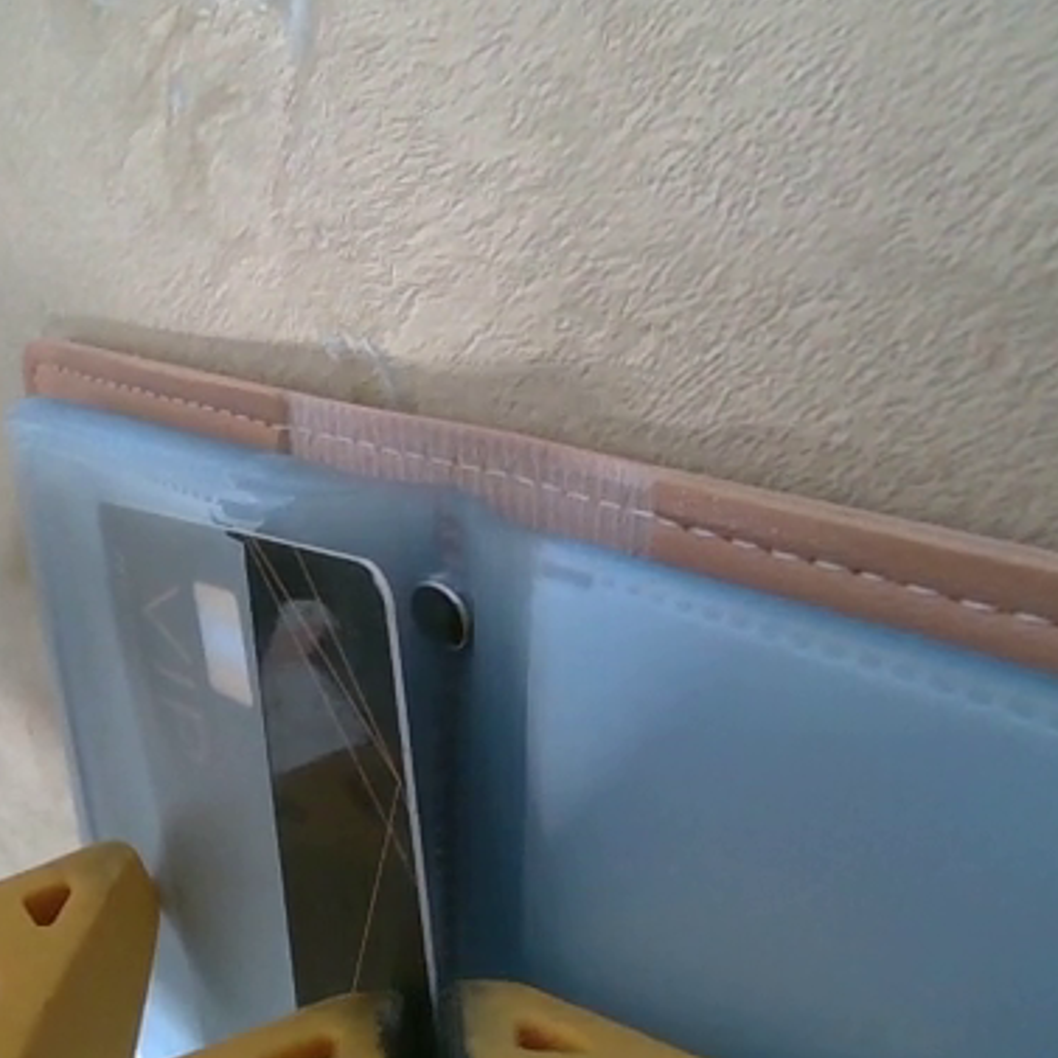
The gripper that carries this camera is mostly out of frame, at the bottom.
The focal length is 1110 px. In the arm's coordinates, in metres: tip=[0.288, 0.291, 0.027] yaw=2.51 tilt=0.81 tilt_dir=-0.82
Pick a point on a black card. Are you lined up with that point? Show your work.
Black card: pixel (346, 787)
Spot straight below the gripper: (453, 1023)
Gap right in the picture ≈ -0.014 m
Gap up in the picture ≈ 0.017 m
Picture right, in the arm's axes = (cos(yaw), sin(yaw)) = (cos(2.51), sin(2.51)) = (-0.807, 0.590)
Picture up, in the arm's axes = (-sin(yaw), cos(yaw)) = (-0.590, -0.807)
Move = gap right × picture right + gap up × picture up = -0.014 × (-0.807, 0.590) + 0.017 × (-0.590, -0.807) = (0.001, -0.022) m
Goal = tip + move = (0.288, 0.291) + (0.001, -0.022) = (0.289, 0.269) m
Length of the move = √(0.001² + (-0.022)²) = 0.022 m
Lined up (within 0.02 m)? 0.022 ≥ 0.02, so no
